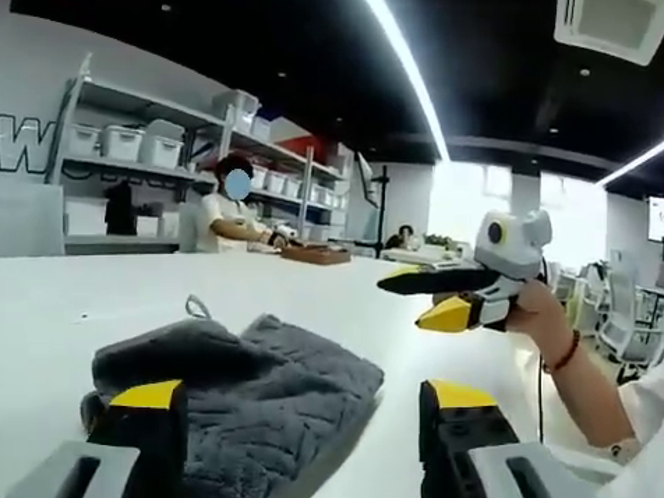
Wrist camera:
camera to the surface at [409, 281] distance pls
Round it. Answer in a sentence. In camera coordinates, the surface at [409, 281] has a depth of 33cm.
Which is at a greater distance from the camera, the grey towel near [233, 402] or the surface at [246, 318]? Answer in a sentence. Depth comparison of the grey towel near [233, 402] and the surface at [246, 318]: the farther is the surface at [246, 318].
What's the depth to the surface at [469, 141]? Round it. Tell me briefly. The surface at [469, 141] is at a depth of 478cm.
